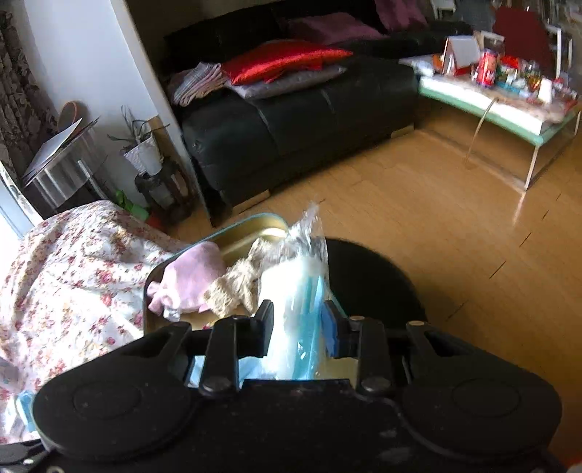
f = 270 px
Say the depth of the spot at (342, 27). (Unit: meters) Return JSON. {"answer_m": 1.529}
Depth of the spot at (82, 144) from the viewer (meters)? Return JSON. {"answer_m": 0.620}
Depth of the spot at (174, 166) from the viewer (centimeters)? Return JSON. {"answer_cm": 96.7}
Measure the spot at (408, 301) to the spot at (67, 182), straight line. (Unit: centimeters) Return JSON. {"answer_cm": 94.2}
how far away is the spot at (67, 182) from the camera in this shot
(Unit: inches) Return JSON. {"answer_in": 24.0}
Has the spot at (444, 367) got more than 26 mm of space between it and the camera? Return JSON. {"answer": true}
